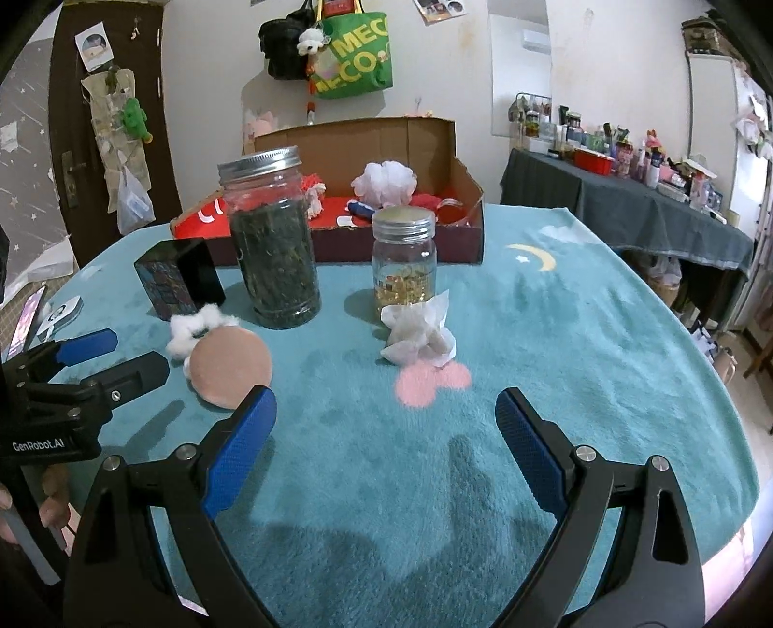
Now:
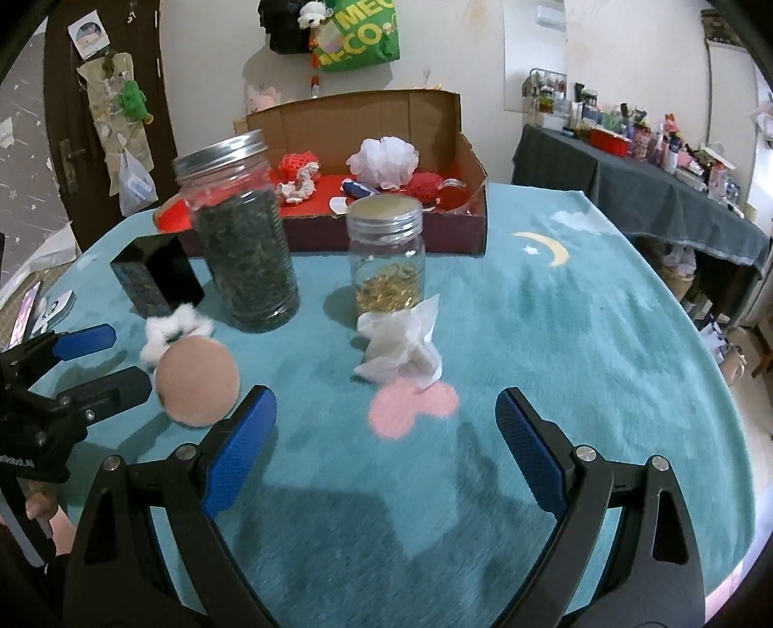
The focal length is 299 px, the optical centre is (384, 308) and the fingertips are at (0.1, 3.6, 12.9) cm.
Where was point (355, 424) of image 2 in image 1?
[384, 398]
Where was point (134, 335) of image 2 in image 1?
[153, 335]
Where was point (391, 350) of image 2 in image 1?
[411, 334]
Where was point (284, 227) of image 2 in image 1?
[311, 233]
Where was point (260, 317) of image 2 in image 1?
[286, 313]
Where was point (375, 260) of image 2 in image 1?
[391, 263]
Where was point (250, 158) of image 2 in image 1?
[288, 169]
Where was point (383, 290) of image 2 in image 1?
[400, 288]
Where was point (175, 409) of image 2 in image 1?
[209, 392]
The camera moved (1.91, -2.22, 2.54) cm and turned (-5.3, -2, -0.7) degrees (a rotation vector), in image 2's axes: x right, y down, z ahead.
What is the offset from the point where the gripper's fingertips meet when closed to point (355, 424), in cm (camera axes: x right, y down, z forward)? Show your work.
Same point in image 1: (384, 398)
Lens distortion: small
Without the rotation = (384, 398) rotated by (5.3, 2, 0.7) degrees = (393, 369)
Shift in y = 369 - 424 = -55 px
Pixels from centre = 369 - 308 = 61 px
Depth = (focal length · move down - pixels from centre · move ahead) / shift = (299 · (-2.22) - 61 · 2.54) / (-55) = (-663.78 - 154.94) / (-55) = -818.72 / (-55) = 14.9 cm
Right of the camera ≈ -1.5 cm
Down from the camera ≈ 6.1 cm
Offset = (right, down, depth) - fingertips = (-1.5, 6.1, 14.9) - (0.1, 3.6, 12.9) = (-1.6, 2.5, 2.0) cm
If I closed now, would that point be between the fingertips? no
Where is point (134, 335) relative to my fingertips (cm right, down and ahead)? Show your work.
Same point in image 1: (153, 335)
Lens distortion: too large to triangulate
Depth ≈ 19.5 cm
Right of the camera ≈ -22.2 cm
Down from the camera ≈ 2.4 cm
Offset = (right, down, depth) - fingertips = (-22.2, 2.4, 19.5) - (0.1, 3.6, 12.9) = (-22.3, -1.2, 6.6) cm
If I closed now, would that point be between the fingertips? no
